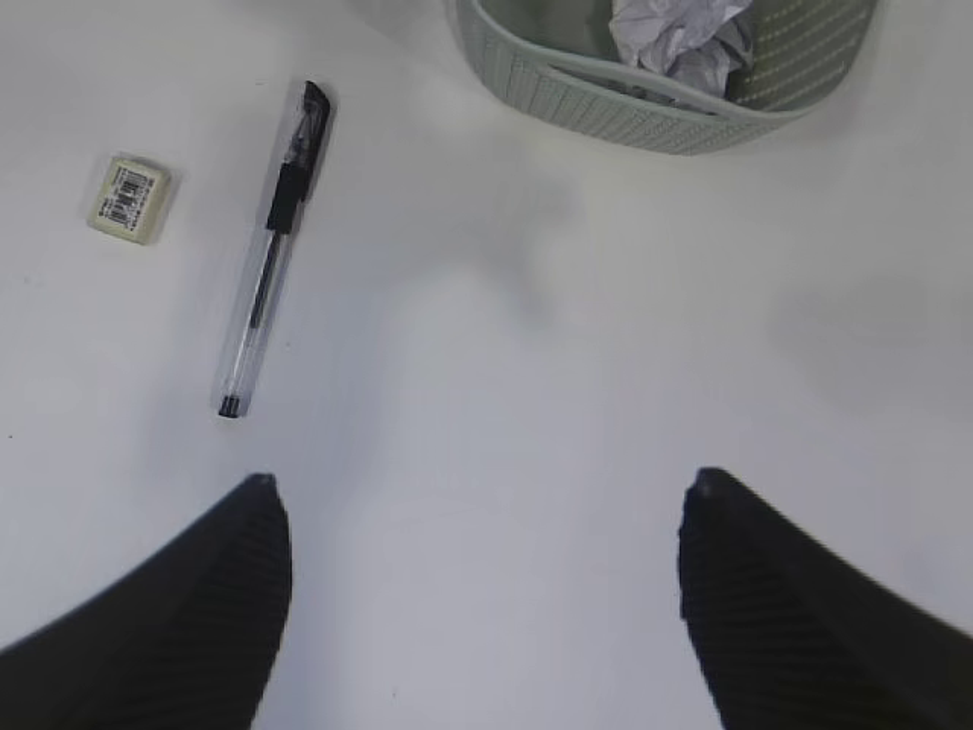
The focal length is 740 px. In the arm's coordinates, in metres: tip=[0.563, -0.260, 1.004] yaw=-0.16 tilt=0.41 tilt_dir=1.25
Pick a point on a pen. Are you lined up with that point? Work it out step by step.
Pen: pixel (274, 244)
Going straight down, the gripper lands at: (440, 383)
Error right in the picture ~ -0.071 m
Error up in the picture ~ 0.063 m
Picture right, in the arm's axes = (cos(yaw), sin(yaw)) = (cos(-0.16), sin(-0.16)) = (0.987, -0.159)
Picture up, in the arm's axes = (-sin(yaw), cos(yaw)) = (0.159, 0.987)
Move = error right * picture right + error up * picture up = -0.071 * (0.987, -0.159) + 0.063 * (0.159, 0.987) = (-0.060, 0.073) m
New position = tip + move = (0.563, -0.260) + (-0.060, 0.073) = (0.503, -0.187) m
Length of the move = sqrt((-0.060)**2 + 0.073**2) = 0.094 m
Lined up (within 0.02 m)? 0.094 >= 0.02, so no
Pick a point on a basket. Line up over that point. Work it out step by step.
Basket: pixel (669, 108)
Going straight down, the gripper lands at: (440, 383)
Error right in the picture ~ 0.082 m
Error up in the picture ~ 0.104 m
Picture right, in the arm's axes = (cos(yaw), sin(yaw)) = (cos(-0.16), sin(-0.16)) = (0.987, -0.159)
Picture up, in the arm's axes = (-sin(yaw), cos(yaw)) = (0.159, 0.987)
Move = error right * picture right + error up * picture up = 0.082 * (0.987, -0.159) + 0.104 * (0.159, 0.987) = (0.097, 0.090) m
New position = tip + move = (0.563, -0.260) + (0.097, 0.090) = (0.660, -0.170) m
Length of the move = sqrt(0.097**2 + 0.090**2) = 0.132 m
Lined up to begin with (within 0.02 m)? 0.132 >= 0.02, so no
